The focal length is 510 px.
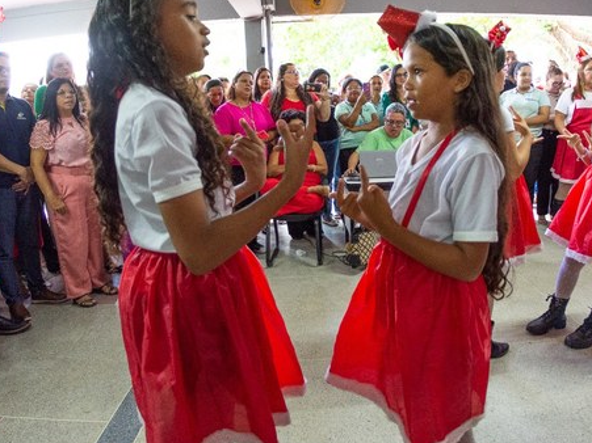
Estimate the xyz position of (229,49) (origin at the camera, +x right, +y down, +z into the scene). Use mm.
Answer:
(-1287, -3311, 9410)

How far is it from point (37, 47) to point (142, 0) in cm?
1006

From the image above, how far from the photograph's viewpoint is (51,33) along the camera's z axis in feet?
29.7

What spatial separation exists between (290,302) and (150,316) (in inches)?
95.3

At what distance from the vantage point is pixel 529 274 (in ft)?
12.6

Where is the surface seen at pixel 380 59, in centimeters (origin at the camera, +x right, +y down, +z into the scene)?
(255, -498, 1525)

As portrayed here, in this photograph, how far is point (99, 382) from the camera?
2.51 m

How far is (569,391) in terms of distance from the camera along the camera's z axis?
2.34 metres

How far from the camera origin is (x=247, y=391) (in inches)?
44.1

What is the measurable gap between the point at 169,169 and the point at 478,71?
2.64 feet

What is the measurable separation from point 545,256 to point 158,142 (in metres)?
4.11

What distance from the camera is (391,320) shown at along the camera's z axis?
53.0 inches

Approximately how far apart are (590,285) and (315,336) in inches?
80.1

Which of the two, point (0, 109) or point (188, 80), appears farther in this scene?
point (0, 109)

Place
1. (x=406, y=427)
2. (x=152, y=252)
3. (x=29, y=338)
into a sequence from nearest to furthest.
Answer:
1. (x=152, y=252)
2. (x=406, y=427)
3. (x=29, y=338)

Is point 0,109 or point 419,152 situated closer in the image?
point 419,152

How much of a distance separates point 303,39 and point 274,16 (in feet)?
24.5

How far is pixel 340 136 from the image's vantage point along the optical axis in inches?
206

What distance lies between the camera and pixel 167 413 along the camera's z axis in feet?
3.46

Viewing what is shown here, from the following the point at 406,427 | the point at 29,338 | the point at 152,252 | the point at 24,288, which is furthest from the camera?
the point at 24,288

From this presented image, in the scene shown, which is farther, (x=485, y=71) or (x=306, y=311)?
(x=306, y=311)

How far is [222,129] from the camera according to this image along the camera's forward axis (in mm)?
4399

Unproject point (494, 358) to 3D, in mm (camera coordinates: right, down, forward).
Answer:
(994, 682, 2647)
